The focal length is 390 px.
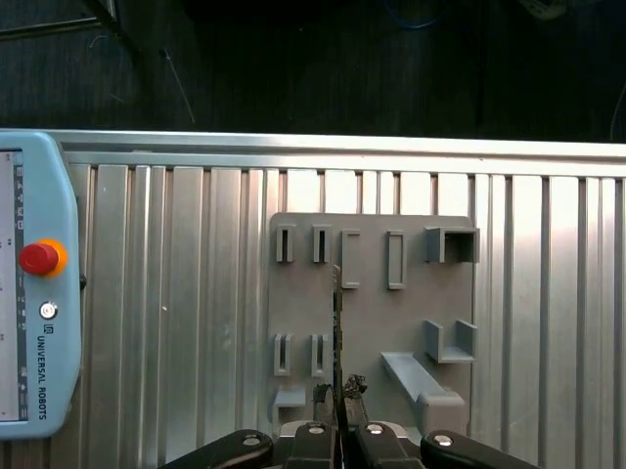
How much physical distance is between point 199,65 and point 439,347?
46.04 inches

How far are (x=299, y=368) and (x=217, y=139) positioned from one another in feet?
0.822

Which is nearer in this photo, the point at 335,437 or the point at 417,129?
the point at 335,437

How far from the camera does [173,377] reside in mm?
397

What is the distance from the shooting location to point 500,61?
1221 mm

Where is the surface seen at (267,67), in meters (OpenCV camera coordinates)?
(-0.138, -0.540, 1.211)

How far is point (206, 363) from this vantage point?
39.8 centimetres

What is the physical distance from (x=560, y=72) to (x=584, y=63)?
8.3cm

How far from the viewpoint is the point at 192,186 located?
40.1cm

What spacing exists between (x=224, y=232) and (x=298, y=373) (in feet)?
0.536

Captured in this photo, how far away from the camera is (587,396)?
1.315ft

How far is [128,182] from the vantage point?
1.323 feet

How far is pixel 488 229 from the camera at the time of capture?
0.404m

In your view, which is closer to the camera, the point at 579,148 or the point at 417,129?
the point at 579,148

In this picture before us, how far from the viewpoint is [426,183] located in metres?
0.405

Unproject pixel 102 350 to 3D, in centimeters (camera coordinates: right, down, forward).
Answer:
(-21.6, 11.4, 39.7)

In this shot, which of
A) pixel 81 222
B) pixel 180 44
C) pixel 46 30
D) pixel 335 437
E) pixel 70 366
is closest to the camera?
pixel 335 437

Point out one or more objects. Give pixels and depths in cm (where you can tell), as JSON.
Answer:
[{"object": "ram", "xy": [337, 313]}, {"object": "pale blue teach pendant", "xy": [34, 294], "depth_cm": 36.2}, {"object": "holder plate", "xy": [391, 333], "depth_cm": 39.5}]
